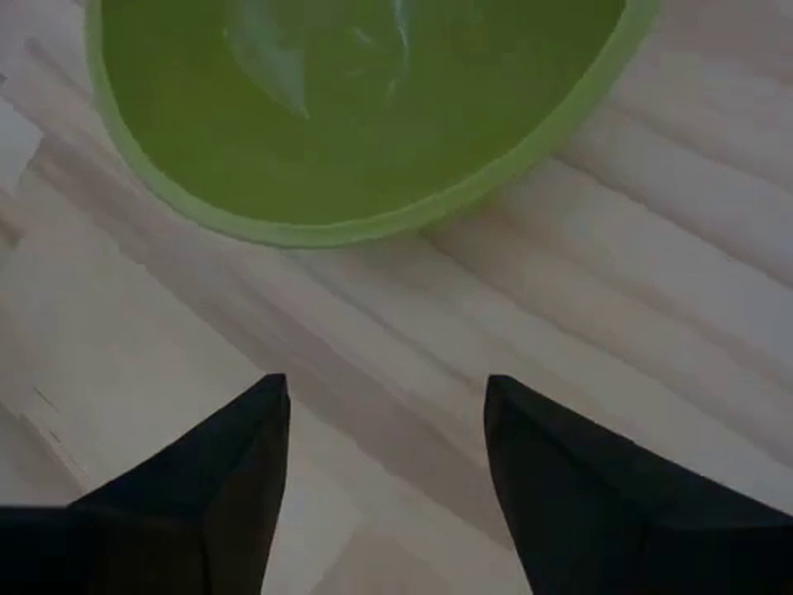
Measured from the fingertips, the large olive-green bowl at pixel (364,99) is 6.4 inches away.
